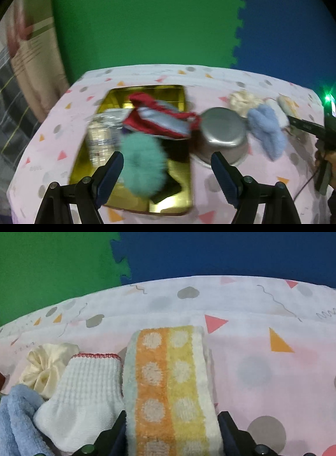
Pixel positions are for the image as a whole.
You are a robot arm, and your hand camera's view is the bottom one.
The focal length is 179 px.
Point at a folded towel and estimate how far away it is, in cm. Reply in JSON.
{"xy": [172, 413], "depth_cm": 10.0}
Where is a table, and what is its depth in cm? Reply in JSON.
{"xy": [308, 369], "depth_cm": 13.2}
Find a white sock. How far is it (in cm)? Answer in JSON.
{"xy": [85, 395], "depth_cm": 11.9}
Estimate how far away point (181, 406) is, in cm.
10.2
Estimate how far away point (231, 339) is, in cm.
16.9
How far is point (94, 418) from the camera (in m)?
0.108
